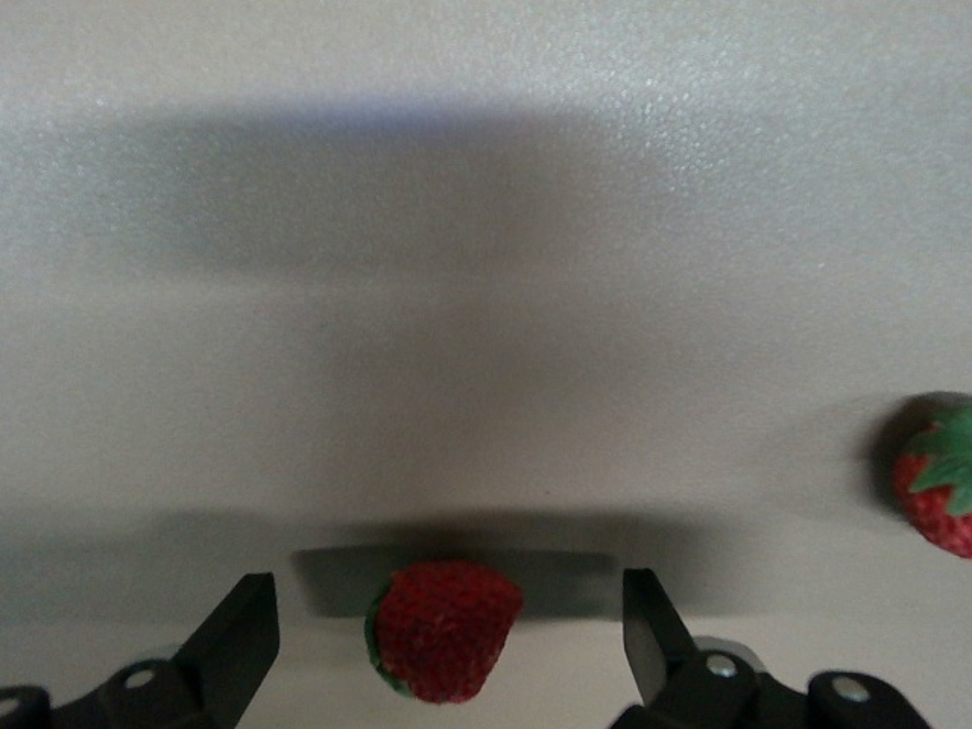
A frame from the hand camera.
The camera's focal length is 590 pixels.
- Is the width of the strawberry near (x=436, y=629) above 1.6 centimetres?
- yes
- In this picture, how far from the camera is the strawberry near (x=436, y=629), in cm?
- 12.6 centimetres
